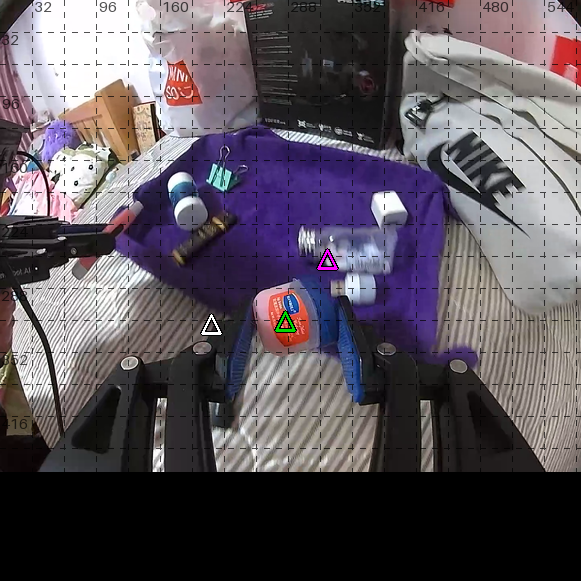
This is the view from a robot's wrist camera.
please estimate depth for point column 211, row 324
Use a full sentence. From where the picture was taken, point column 211, row 324 is about 195mm away.
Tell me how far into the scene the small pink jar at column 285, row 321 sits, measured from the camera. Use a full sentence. From where the picture was taken, the small pink jar at column 285, row 321 is about 103mm away.
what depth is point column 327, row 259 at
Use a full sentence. Along the camera's viewing axis, point column 327, row 259 is 202mm out.
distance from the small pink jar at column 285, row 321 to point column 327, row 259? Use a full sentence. The Euclidean distance from the small pink jar at column 285, row 321 to point column 327, row 259 measures 106mm.
